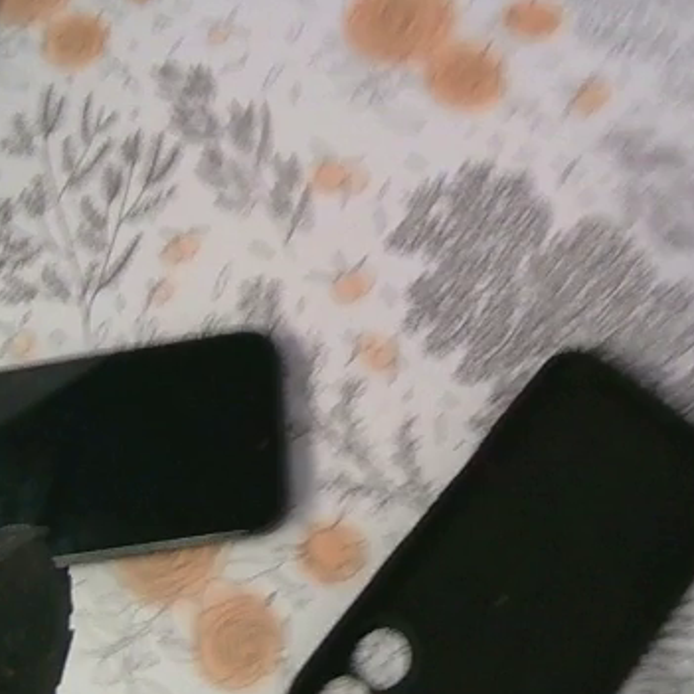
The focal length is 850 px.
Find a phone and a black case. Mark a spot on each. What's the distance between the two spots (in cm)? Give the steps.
Phone: pixel (115, 449), depth ≈ 28.7 cm
Black case: pixel (528, 588), depth ≈ 25.9 cm
Offset across the image ≈ 14.2 cm
Depth offset = 28.7 − 25.9 = 2.8 cm
Distance = √(offset across the image² + depth offset²) = √(14.2² + 2.8²) = 14.5 cm
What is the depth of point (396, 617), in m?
0.262
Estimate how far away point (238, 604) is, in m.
0.270
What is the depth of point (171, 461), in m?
0.282
